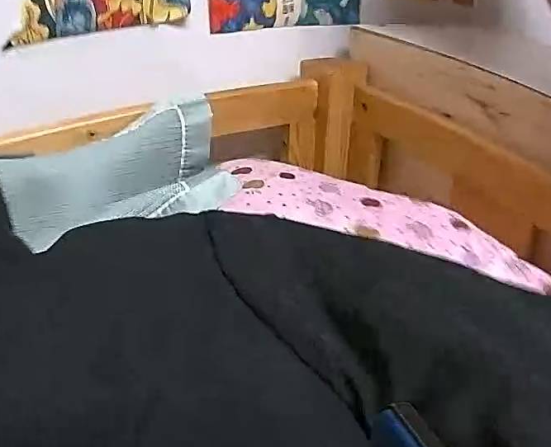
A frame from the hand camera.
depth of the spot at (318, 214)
~38.8 centimeters

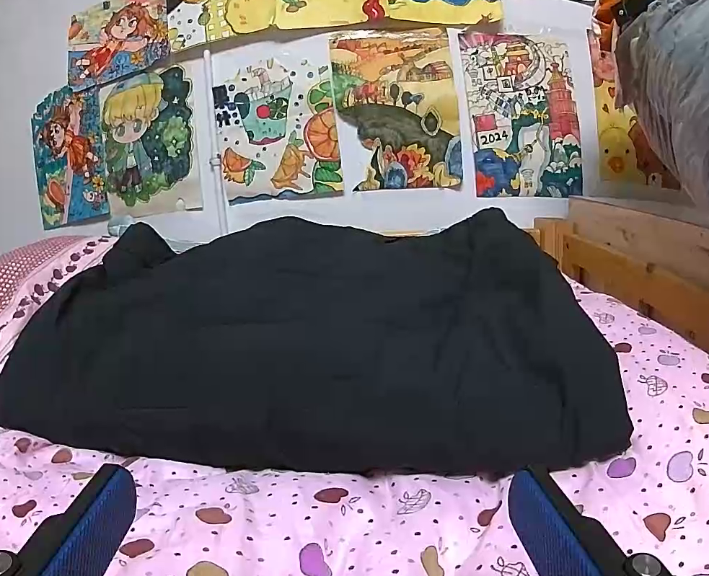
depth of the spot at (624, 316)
~36.2 centimeters

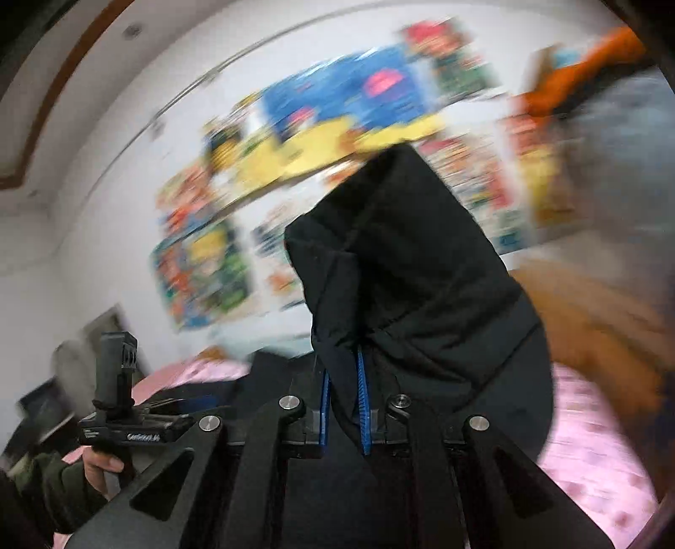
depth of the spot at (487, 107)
~56.3 centimeters

